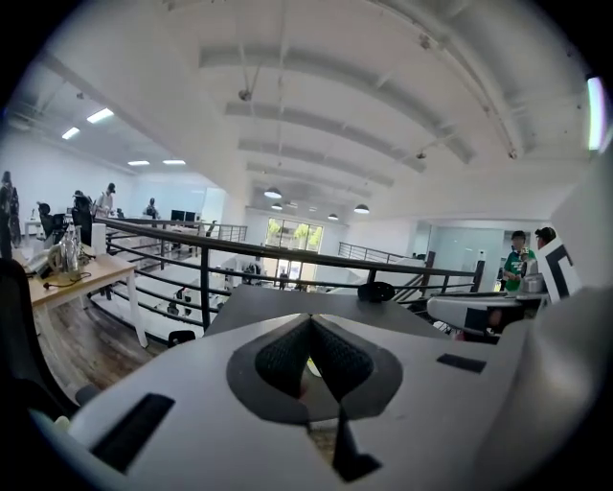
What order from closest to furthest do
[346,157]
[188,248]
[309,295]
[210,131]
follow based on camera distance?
[309,295] → [210,131] → [188,248] → [346,157]

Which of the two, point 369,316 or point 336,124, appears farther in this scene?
point 336,124

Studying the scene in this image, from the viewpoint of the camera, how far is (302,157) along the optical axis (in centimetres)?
422.2

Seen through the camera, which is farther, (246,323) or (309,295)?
(309,295)

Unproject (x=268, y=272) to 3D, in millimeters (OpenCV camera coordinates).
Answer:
(-2087, 1517, 7512)

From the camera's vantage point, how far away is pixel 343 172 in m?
4.860

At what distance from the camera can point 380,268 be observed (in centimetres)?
122.0

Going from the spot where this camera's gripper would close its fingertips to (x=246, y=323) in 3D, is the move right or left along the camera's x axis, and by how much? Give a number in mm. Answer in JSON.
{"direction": "left", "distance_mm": 267}

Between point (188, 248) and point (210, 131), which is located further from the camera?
point (188, 248)

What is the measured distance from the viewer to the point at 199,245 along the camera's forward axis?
91.5cm

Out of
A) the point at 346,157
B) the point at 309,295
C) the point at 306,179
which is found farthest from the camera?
the point at 306,179

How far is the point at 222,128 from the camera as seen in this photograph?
265.4 centimetres

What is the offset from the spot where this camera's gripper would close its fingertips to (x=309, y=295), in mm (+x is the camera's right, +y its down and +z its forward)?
(7, 306, 869)

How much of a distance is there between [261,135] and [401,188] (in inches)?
199.27

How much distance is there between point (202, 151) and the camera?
2.323 meters

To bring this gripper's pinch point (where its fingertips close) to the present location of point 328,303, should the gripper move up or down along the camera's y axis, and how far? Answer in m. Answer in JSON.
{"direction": "down", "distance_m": 0.330}

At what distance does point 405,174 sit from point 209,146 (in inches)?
226.33

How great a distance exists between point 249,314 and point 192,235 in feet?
2.540

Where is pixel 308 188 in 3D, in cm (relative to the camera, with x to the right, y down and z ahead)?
(5.8, -260.6, 644.2)

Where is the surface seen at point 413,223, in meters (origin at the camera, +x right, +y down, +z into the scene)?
(3.693, -0.723, 4.376)

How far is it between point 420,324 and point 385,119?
3595mm

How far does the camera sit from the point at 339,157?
13.793 ft

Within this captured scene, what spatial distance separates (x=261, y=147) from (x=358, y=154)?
9.837 ft

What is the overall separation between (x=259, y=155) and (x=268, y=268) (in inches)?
212.31

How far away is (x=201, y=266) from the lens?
36.42 inches

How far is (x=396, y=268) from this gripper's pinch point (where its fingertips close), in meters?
1.444

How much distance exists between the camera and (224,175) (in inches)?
147.18
